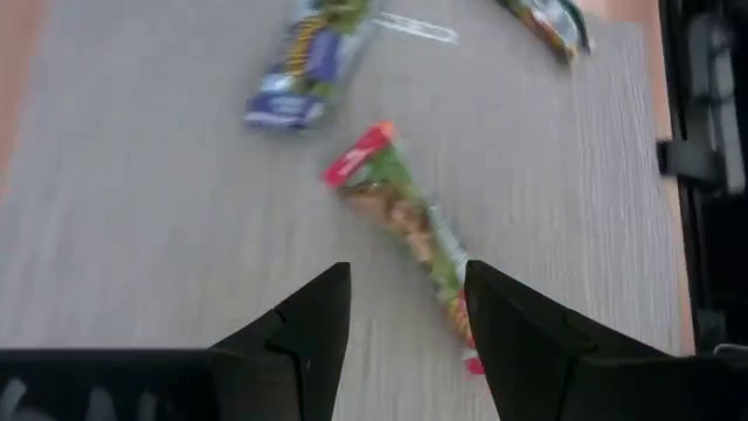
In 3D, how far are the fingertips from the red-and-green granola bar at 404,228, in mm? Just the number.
66
